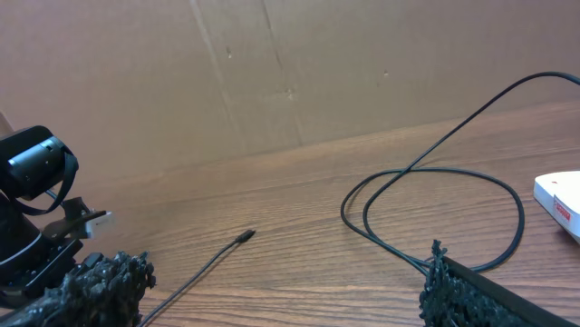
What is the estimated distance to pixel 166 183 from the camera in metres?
0.691

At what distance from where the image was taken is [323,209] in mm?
429

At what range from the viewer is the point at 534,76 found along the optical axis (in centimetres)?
50.0

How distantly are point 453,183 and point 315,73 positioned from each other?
32.6cm

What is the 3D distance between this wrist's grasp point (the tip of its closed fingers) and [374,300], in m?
0.224

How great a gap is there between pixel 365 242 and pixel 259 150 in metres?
0.399

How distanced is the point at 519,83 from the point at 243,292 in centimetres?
56.8

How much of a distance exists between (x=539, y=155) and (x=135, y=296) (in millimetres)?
496

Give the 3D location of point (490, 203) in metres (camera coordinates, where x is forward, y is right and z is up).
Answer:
(0.344, 0.240, -0.049)

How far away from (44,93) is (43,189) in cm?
59.3

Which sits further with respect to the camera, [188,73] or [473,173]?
[188,73]

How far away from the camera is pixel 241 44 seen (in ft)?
1.935

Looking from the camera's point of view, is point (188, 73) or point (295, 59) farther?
point (188, 73)

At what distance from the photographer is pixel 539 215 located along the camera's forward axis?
0.308 metres

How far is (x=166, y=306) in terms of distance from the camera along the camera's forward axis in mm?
348

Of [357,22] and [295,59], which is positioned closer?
[357,22]

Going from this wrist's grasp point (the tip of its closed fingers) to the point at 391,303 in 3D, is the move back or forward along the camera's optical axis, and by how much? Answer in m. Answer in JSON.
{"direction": "forward", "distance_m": 0.175}

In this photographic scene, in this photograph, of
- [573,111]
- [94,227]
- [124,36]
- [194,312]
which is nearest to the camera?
[194,312]

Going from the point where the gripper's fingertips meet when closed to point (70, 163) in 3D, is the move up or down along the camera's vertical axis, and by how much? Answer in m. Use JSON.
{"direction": "up", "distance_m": 0.034}

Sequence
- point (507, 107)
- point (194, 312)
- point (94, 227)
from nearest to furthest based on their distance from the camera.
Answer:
point (194, 312)
point (94, 227)
point (507, 107)

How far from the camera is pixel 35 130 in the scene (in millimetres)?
327

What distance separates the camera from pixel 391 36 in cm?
52.6

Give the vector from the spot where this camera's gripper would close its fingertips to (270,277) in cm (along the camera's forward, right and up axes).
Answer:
(24.7, -2.0, -9.9)

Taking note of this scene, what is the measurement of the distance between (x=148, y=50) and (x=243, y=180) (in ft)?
1.176

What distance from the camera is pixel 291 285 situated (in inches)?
12.68

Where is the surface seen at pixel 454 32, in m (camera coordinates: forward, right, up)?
(0.501, 0.287, 0.223)

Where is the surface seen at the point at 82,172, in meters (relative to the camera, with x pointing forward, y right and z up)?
(0.857, -0.604, -0.029)
